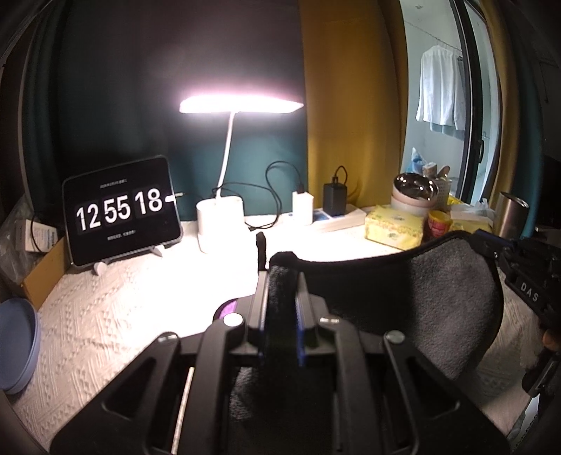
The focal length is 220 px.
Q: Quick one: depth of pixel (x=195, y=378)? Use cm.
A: Along the camera's viewing axis, pixel (x=195, y=378) is 4.7 centimeters out.
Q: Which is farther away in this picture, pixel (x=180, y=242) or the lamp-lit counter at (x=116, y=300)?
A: Comparing the lamp-lit counter at (x=116, y=300) and pixel (x=180, y=242), the more distant object is pixel (x=180, y=242).
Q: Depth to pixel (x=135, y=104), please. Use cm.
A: Pixel (x=135, y=104) has a depth from the camera of 31.6 centimeters.
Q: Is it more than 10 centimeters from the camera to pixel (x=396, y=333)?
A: no
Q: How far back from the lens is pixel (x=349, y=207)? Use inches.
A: The distance between the lens and pixel (x=349, y=207) is 20.2 inches.
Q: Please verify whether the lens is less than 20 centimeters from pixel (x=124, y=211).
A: no
